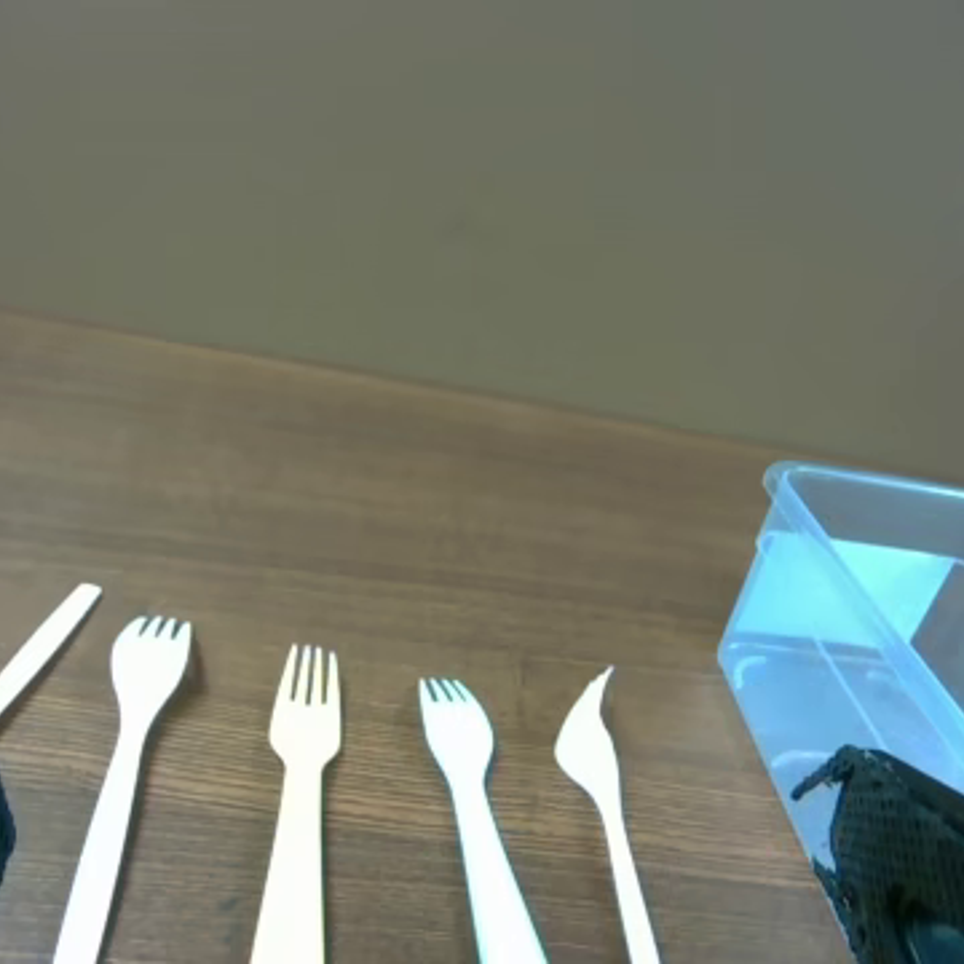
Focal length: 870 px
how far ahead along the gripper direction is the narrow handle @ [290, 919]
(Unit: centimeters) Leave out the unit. 10
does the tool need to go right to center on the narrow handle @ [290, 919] no
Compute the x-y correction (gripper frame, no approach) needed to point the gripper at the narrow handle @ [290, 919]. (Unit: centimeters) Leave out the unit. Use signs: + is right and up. -4, -16
